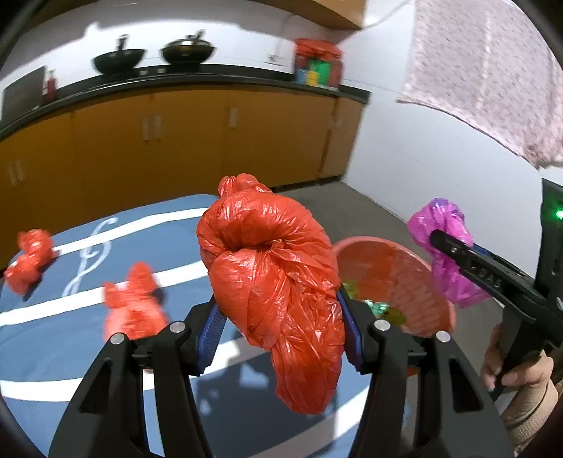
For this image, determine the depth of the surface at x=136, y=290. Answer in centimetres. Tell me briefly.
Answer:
Its depth is about 18.3 cm.
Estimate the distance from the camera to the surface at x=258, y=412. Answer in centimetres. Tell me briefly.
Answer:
I'd say 15.3 cm.
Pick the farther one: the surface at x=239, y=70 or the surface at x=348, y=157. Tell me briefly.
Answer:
The surface at x=348, y=157 sits farther back.
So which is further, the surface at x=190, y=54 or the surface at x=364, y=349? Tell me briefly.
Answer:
The surface at x=190, y=54 lies farther out.
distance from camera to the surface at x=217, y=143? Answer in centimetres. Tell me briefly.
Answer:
Somewhere near 101.1 cm.
